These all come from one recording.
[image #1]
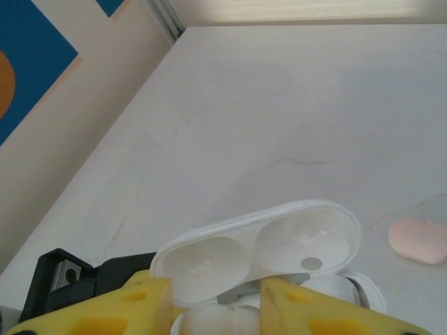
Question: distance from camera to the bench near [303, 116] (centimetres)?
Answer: 54.4 centimetres.

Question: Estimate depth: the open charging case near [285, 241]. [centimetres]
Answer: 9.7 centimetres.

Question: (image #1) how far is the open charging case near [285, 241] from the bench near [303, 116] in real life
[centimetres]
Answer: 47.0 centimetres.

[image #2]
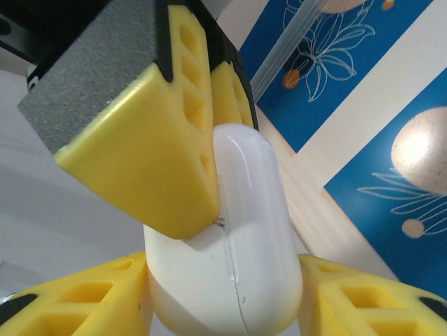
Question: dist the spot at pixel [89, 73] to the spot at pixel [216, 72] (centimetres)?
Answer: 5.4 centimetres.

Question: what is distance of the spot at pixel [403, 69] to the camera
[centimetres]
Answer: 57.7 centimetres.

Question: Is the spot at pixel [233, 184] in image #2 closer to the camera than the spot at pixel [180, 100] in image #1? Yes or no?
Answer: Yes.

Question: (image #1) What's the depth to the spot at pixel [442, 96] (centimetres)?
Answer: 46.9 centimetres.

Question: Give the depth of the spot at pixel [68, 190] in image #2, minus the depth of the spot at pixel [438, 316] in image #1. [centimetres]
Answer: 8.6 centimetres.

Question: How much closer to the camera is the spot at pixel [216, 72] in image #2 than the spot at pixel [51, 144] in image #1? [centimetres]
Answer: 59.7 centimetres.

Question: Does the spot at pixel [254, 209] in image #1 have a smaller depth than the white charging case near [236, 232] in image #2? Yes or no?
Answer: No.

